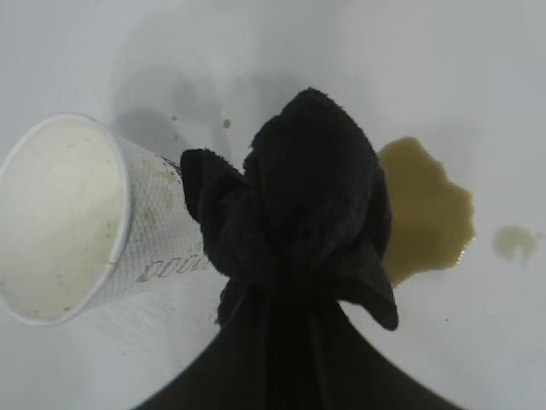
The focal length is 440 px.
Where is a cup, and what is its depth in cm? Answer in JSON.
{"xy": [99, 230], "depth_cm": 22.6}
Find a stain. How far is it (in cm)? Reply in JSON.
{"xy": [432, 209], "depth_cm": 22.6}
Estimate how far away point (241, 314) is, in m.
0.10
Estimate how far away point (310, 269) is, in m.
0.11
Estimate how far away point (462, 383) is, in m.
0.21
